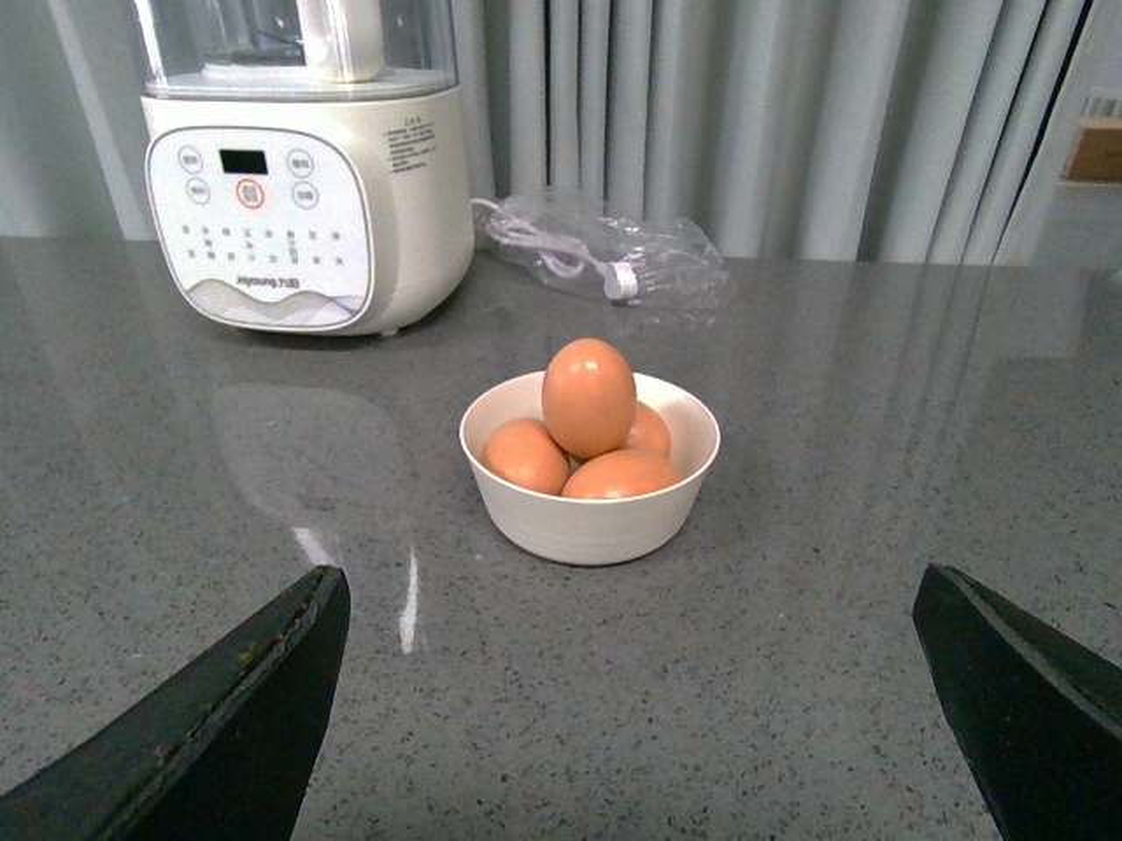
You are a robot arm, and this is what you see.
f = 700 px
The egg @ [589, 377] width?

1.6 inches

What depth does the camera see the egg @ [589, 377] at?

11.9 inches

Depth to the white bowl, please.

11.5 inches

